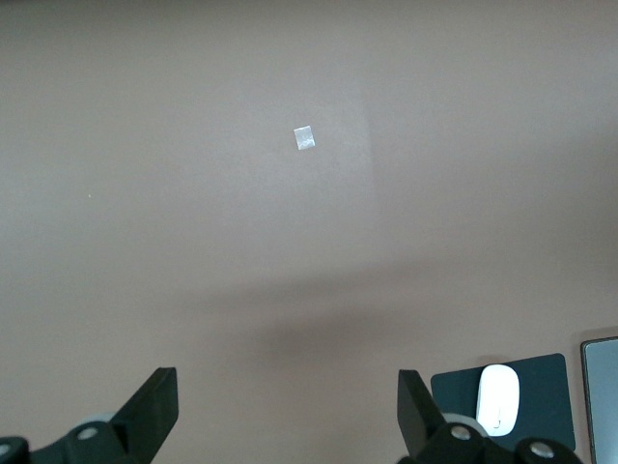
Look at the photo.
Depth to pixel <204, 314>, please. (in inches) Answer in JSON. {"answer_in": 21.9}
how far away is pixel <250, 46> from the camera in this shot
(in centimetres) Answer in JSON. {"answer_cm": 51.7}
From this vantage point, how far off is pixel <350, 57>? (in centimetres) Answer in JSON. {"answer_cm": 51.9}
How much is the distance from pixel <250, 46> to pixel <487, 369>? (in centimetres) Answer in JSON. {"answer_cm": 57.8}
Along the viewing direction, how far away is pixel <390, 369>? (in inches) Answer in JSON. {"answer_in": 22.3}
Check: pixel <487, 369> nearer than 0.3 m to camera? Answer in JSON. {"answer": false}
